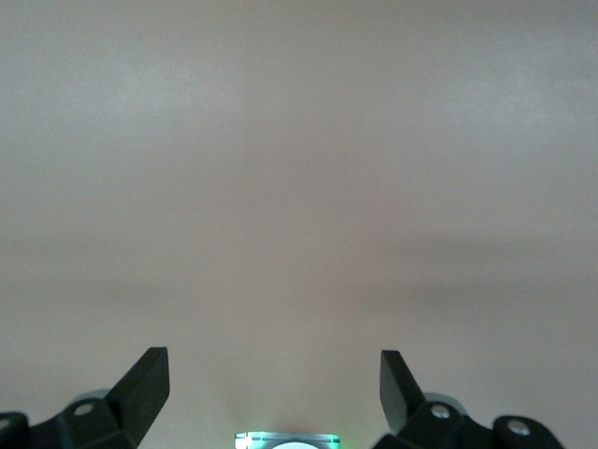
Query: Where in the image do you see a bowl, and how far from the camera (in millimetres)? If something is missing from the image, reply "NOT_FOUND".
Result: NOT_FOUND
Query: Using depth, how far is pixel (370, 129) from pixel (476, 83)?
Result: ~170 mm.
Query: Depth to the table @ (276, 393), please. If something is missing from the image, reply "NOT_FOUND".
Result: ~652 mm.
